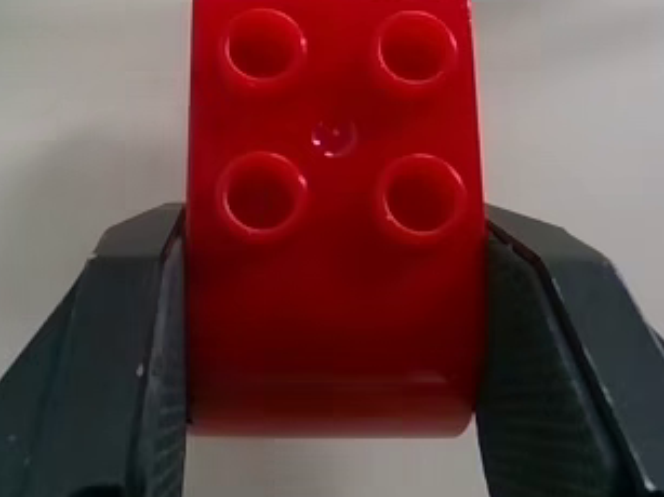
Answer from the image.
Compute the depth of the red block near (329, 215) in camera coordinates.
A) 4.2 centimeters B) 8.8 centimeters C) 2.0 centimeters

B

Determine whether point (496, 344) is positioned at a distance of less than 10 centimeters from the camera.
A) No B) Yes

B

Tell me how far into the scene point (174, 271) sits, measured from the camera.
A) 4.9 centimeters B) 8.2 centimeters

B

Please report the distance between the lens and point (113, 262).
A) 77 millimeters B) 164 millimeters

A

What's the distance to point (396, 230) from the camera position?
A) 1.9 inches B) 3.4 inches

B

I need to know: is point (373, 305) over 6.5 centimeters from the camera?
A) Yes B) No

A

